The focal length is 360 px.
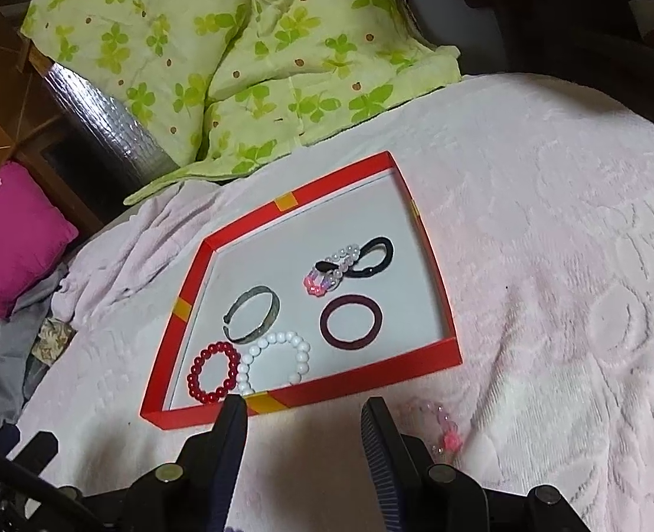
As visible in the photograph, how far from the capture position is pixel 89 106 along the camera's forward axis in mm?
886

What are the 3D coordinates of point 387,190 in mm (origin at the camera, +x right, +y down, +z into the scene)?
(66, -83, 387)

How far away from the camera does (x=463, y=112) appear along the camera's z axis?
1.536 ft

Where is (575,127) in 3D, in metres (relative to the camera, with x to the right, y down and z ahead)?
(0.291, -0.171, 0.331)

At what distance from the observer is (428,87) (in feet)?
1.905

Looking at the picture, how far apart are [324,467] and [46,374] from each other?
0.721 meters

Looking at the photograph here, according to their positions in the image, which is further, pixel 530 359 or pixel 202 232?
pixel 202 232

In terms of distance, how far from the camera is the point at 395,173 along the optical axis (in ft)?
1.332

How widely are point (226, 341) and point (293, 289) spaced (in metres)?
0.081

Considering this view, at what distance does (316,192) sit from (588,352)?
1.110ft

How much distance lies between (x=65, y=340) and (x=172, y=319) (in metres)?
0.502

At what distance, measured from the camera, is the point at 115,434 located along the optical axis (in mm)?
324

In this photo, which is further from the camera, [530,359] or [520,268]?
[520,268]

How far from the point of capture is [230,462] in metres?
0.086

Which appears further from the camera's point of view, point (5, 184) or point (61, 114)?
point (61, 114)

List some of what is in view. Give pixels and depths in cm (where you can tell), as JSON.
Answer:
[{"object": "dull grey metal open bangle", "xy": [251, 314]}, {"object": "bedspread", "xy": [588, 277], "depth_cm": 21.0}, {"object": "red tray", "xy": [355, 375], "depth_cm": 21.8}, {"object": "dark maroon ring bangle", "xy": [350, 322]}]

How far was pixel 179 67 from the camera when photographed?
761 millimetres

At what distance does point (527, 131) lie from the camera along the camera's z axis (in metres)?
0.363
